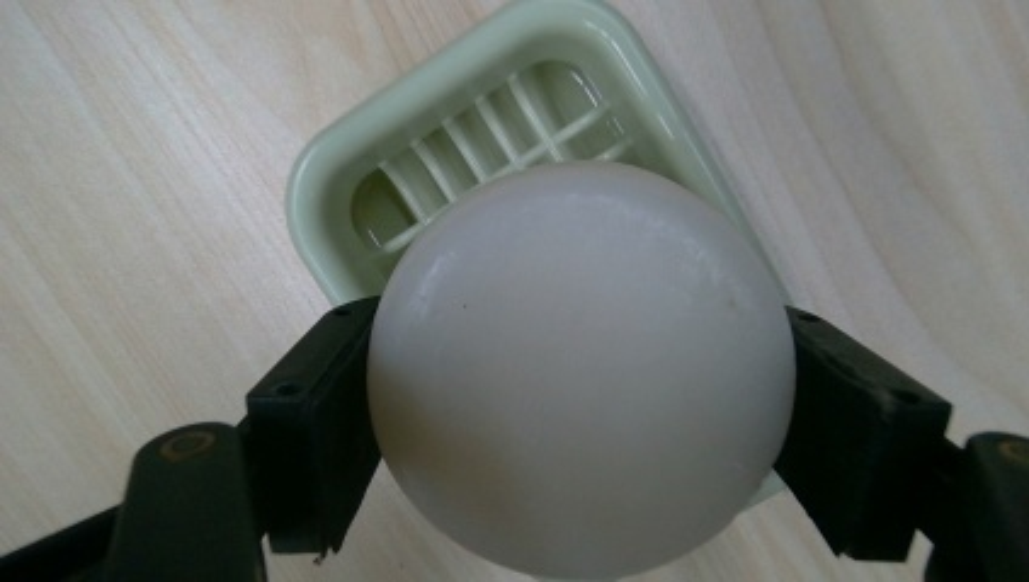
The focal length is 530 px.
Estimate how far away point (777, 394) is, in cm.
7.6
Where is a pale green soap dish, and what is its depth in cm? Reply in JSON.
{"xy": [544, 90], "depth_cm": 11.6}
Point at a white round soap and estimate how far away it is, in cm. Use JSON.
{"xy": [581, 357], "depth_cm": 7.2}
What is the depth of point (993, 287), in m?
0.14
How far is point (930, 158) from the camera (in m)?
0.14
